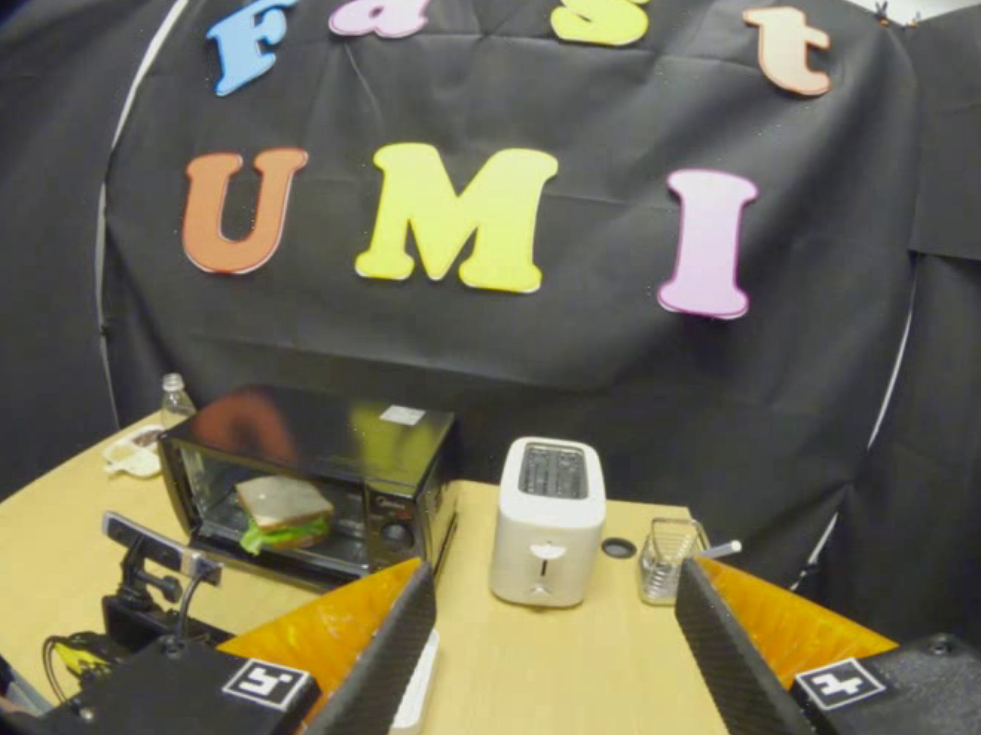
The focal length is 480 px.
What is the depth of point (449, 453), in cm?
61.9
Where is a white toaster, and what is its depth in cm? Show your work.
Pixel: (552, 496)
Endpoints: (499, 518), (602, 528)
Apparent size = √((602 - 499)² + (528 - 518)²) = 103 px
Physical size ≈ 11.6 cm
Distance from the camera = focal length · physical size / apparent size = 480 · 11.6 / 103 = 54.1 cm
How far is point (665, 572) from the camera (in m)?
0.55
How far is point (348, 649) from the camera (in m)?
0.09
